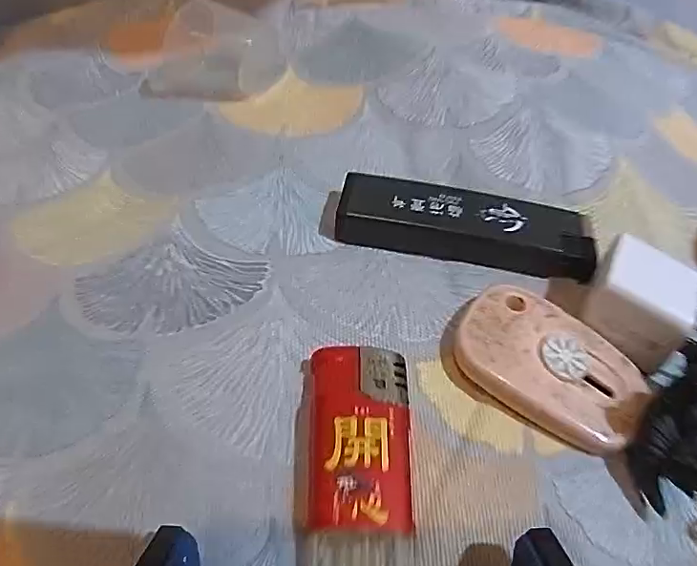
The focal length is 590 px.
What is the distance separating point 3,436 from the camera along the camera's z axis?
124mm

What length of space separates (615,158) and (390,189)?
96mm

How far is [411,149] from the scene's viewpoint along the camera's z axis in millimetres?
209

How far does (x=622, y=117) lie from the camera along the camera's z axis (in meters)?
0.229

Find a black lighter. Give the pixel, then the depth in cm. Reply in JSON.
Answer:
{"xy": [458, 223], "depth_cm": 17.1}

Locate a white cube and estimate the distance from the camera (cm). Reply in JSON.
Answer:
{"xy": [644, 298], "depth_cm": 13.9}

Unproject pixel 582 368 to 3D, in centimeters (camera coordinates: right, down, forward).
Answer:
(6.0, 2.0, 14.0)

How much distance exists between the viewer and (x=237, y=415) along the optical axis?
133mm

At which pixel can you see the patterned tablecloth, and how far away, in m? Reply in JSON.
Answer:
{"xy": [52, 283], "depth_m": 0.157}

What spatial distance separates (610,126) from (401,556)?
0.631ft

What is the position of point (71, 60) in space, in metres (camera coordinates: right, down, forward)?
(-0.133, -0.114, 0.250)

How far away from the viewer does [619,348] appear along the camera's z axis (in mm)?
150

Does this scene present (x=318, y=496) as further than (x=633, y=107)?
No

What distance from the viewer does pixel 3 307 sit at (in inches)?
5.92

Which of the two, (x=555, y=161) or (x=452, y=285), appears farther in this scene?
(x=555, y=161)

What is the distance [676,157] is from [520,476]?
0.563 ft

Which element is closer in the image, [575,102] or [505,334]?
[505,334]

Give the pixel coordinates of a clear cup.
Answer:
(215, 54)

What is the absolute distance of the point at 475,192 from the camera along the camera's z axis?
182mm

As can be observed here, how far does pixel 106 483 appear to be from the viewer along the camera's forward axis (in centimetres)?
11.9

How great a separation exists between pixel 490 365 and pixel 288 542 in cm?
6.4
